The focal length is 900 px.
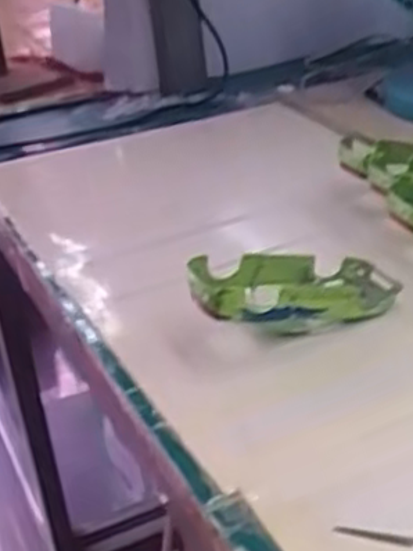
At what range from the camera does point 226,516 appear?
41.1cm

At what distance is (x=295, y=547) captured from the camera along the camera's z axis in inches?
15.19

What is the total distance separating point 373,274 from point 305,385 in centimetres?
11.0

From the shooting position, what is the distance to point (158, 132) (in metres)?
0.894

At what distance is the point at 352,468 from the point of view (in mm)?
424

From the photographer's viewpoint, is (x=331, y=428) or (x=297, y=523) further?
(x=331, y=428)

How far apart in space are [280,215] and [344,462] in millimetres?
291

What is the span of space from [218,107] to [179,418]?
1.727ft

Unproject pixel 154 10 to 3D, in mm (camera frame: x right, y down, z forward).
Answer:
(-53, -277, 958)

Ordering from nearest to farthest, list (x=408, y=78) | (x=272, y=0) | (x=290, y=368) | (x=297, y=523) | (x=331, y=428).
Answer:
(x=297, y=523) → (x=331, y=428) → (x=290, y=368) → (x=408, y=78) → (x=272, y=0)

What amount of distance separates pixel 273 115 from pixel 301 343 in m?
0.419

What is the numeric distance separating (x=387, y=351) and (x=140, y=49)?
62.0 cm

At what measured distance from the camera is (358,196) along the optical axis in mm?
678

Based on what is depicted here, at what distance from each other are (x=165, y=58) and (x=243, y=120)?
173 mm

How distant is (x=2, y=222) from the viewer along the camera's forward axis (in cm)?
74.7

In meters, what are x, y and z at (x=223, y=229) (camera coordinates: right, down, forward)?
(0.013, -0.034, 0.678)

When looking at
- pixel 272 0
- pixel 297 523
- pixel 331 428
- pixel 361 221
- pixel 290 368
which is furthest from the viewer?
pixel 272 0

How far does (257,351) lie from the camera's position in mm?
530

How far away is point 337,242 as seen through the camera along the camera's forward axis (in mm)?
647

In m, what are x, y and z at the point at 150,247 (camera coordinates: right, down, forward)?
(-0.040, -0.020, 0.660)

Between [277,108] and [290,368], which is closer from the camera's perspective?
[290,368]

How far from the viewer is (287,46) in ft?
3.423

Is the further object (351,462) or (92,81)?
(92,81)
